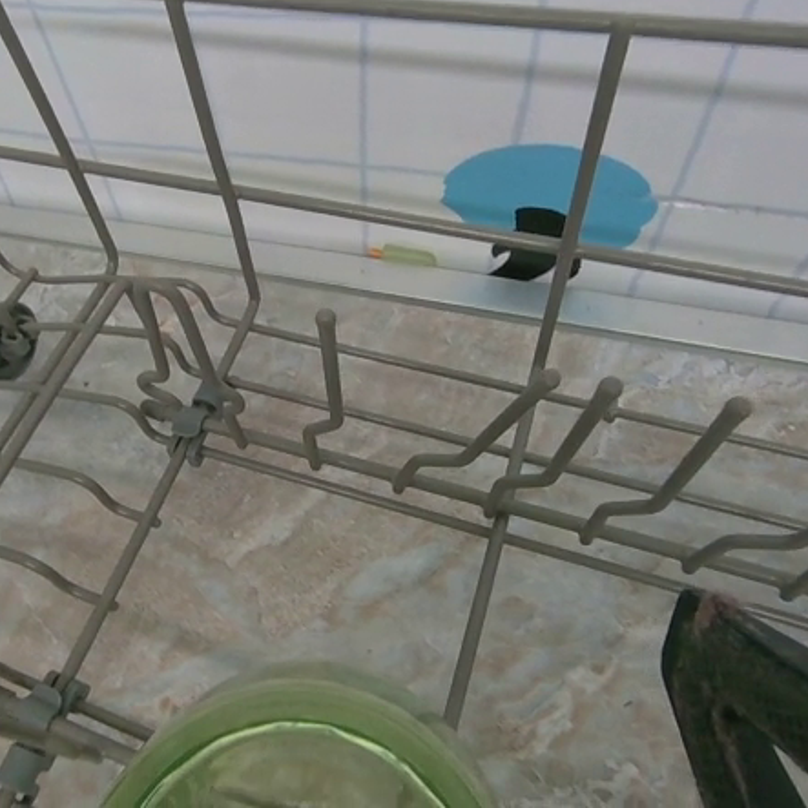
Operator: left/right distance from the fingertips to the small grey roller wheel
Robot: left by 133 millimetres
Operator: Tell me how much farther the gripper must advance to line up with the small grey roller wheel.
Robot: 202 millimetres
